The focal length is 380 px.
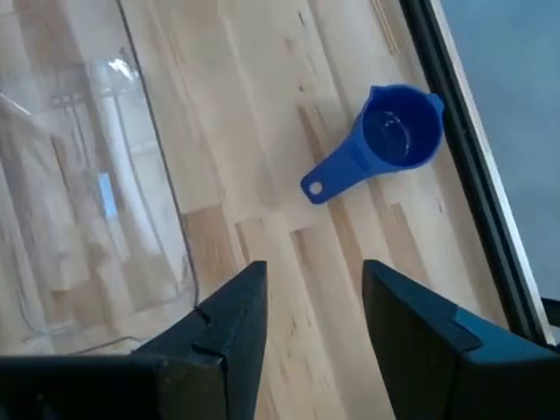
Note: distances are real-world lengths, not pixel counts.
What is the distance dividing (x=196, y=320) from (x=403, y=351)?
0.043 meters

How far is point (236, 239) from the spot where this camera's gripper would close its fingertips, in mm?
246

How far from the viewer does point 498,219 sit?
1.214 feet

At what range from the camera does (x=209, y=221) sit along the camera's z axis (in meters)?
0.348

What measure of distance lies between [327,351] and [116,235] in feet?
0.719

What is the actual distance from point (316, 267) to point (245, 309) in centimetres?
28.9

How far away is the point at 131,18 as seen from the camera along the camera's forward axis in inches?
13.96

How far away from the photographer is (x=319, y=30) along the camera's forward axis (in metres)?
0.378

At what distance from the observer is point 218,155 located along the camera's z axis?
1.162 ft

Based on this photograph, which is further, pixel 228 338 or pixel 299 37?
pixel 299 37

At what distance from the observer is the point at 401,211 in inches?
14.66

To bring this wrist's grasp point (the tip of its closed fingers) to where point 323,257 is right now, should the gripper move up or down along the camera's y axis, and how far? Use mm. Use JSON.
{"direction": "down", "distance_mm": 26}

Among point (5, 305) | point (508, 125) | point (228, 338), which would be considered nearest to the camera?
point (228, 338)

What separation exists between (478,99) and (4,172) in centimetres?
144.5

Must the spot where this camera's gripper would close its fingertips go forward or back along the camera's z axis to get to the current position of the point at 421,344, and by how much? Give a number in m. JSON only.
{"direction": "back", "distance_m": 0.038}

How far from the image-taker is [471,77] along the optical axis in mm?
1352

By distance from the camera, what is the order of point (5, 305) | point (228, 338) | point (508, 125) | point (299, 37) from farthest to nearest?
1. point (508, 125)
2. point (299, 37)
3. point (5, 305)
4. point (228, 338)

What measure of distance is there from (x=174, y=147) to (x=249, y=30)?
13.6cm

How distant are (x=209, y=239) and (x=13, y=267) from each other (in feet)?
0.546

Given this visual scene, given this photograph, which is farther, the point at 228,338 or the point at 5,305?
the point at 5,305

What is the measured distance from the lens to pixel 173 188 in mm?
346

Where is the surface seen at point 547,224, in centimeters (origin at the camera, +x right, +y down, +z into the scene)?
(96.8, 5.3, 134.6)

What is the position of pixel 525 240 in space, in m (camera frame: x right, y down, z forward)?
(0.872, 0.110, 1.323)

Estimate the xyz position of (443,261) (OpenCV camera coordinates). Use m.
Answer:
(0.163, 0.052, 0.373)

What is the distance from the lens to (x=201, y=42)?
1.186 feet

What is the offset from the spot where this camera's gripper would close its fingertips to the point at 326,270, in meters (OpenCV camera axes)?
(0.032, 0.038, 0.249)

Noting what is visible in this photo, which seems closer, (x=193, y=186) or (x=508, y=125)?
(x=193, y=186)
